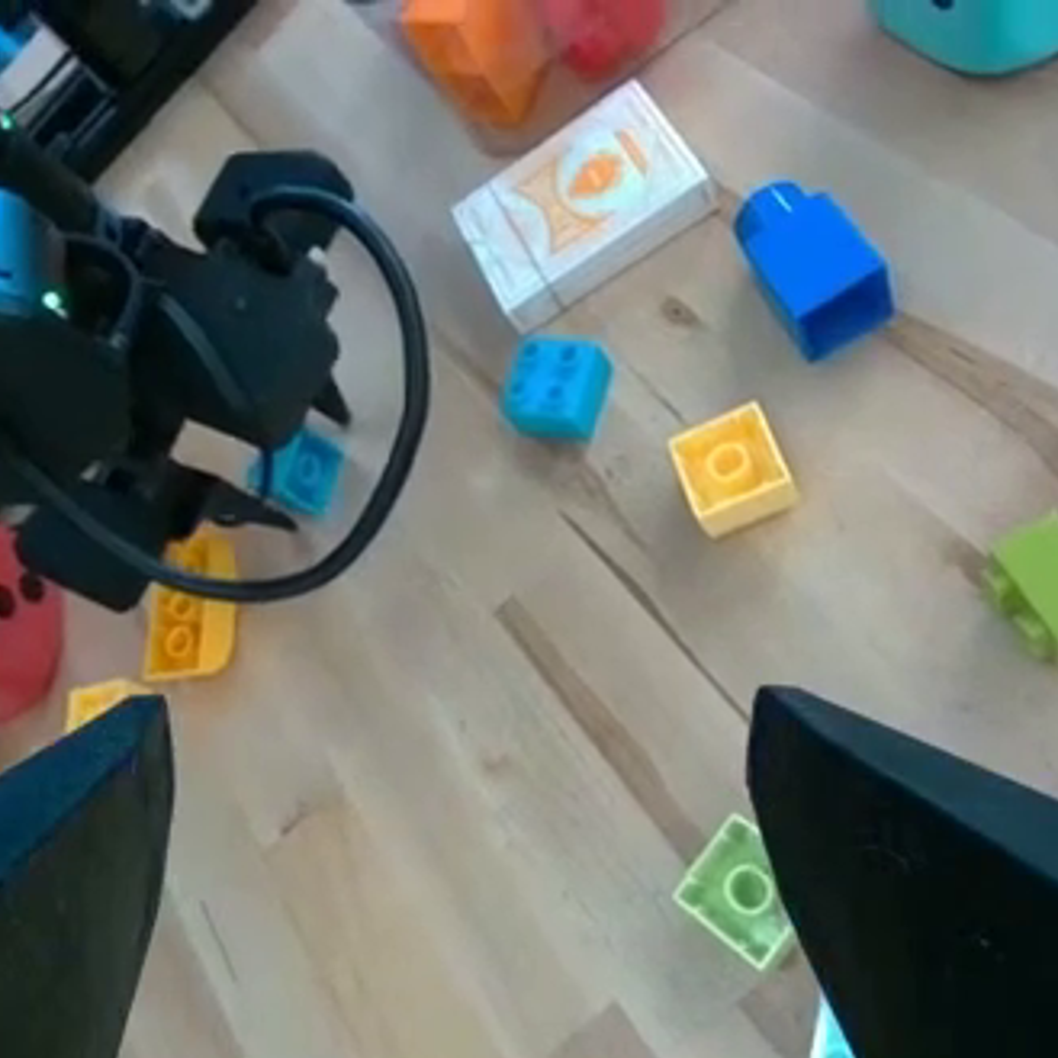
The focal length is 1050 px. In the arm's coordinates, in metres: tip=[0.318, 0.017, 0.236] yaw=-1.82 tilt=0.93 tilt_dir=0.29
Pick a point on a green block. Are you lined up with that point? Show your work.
Green block: pixel (1056, 593)
Where the gripper would land if it went straight down: (904, 914)
Offset right in the image ≈ 0.055 m
Offset up in the image ≈ 0.077 m
Image right, in the arm's axes = (cos(yaw), sin(yaw)) = (cos(-1.82), sin(-1.82)) = (-0.247, -0.969)
Image up, in the arm's axes = (-sin(yaw), cos(yaw)) = (0.969, -0.247)
Move = offset right × image right + offset up × image up = 0.055 × (-0.247, -0.969) + 0.077 × (0.969, -0.247) = (0.061, -0.072) m
New position = tip + move = (0.318, 0.017) + (0.061, -0.072) = (0.379, -0.055) m
Length of the move = √(0.061² + (-0.072)²) = 0.094 m
Lined up (within 0.02 m)? 0.094 ≥ 0.02, so no
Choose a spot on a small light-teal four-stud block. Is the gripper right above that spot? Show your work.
Small light-teal four-stud block: pixel (557, 387)
Where the gripper would land if it went straight down: (904, 914)
Offset right in the image ≈ -0.082 m
Offset up in the image ≈ 0.189 m
Image right, in the arm's axes = (cos(yaw), sin(yaw)) = (cos(-1.82), sin(-1.82)) = (-0.247, -0.969)
Image up, in the arm's axes = (-sin(yaw), cos(yaw)) = (0.969, -0.247)
Move = offset right × image right + offset up × image up = -0.082 × (-0.247, -0.969) + 0.189 × (0.969, -0.247) = (0.203, 0.033) m
New position = tip + move = (0.318, 0.017) + (0.203, 0.033) = (0.521, 0.050) m
Length of the move = √(0.203² + 0.033²) = 0.206 m
Lined up (within 0.02 m)? 0.206 ≥ 0.02, so no
